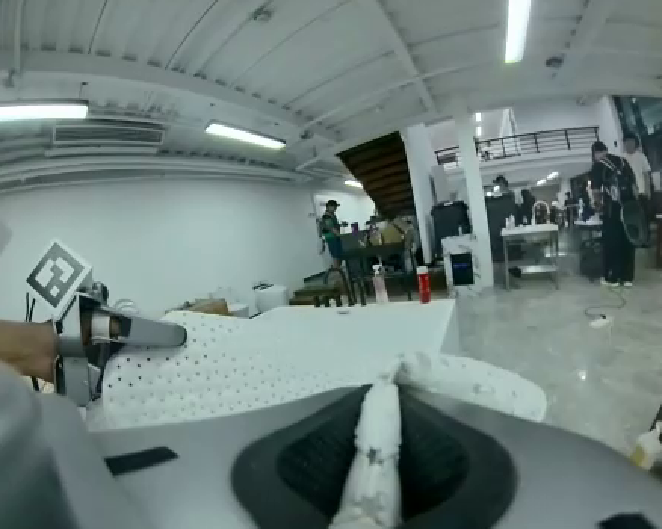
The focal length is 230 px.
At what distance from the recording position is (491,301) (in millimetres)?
2192

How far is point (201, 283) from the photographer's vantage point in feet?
10.98

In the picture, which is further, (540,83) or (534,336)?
(540,83)

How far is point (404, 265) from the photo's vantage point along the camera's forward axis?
321.5 centimetres

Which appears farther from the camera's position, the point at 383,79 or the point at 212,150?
the point at 212,150

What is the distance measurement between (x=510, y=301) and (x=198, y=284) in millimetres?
4205

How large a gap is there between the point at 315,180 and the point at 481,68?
159.98 inches

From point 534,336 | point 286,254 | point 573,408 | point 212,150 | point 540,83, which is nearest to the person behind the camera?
point 573,408

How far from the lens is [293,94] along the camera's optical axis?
244.1 cm

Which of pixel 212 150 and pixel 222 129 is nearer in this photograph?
pixel 222 129

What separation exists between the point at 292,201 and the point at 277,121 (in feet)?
7.34

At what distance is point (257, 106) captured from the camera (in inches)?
93.82

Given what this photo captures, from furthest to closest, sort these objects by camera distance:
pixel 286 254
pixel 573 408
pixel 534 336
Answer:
pixel 286 254 → pixel 534 336 → pixel 573 408

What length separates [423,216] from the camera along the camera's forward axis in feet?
11.13

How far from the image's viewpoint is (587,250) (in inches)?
72.33

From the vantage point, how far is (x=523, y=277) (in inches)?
100.84

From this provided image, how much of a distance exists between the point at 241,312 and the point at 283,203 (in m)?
2.46

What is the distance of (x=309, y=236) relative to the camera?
16.946 ft

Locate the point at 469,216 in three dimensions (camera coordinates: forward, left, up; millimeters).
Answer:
(2993, -2077, 759)

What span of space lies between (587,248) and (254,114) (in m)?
4.64

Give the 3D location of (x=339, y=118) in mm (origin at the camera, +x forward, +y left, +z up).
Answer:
(3176, -41, 2228)

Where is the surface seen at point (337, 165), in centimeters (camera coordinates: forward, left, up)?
(490.9, -9.2, 221.6)

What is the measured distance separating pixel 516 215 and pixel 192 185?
4917 millimetres
